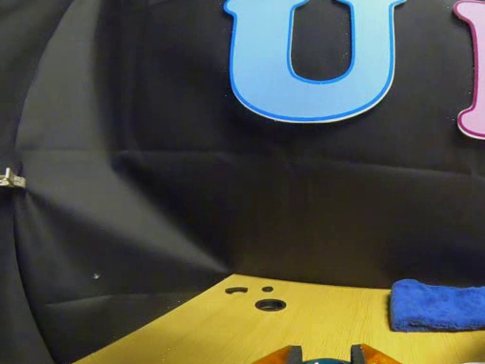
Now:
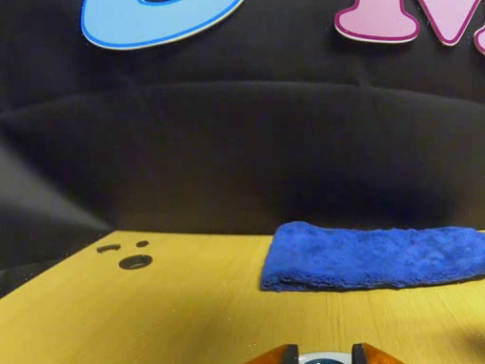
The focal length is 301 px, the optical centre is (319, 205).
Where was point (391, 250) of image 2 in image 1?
[483, 302]
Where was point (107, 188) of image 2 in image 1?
[238, 236]
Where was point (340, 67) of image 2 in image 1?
[458, 159]
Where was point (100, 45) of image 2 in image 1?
[256, 112]
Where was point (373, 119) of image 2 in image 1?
[479, 201]
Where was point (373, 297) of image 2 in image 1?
[476, 336]
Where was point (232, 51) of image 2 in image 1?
[377, 138]
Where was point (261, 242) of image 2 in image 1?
[378, 294]
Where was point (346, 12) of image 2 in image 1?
[466, 112]
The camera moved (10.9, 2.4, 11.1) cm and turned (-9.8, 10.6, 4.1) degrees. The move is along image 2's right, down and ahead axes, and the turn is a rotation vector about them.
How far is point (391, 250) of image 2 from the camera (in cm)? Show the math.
Match in image 1: (483, 302)
Lens distortion: too large to triangulate
Depth by eye ≈ 40.7 cm
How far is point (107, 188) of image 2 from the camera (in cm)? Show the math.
Match in image 1: (238, 236)
Lens distortion: too large to triangulate
Depth by eye ≈ 43.9 cm
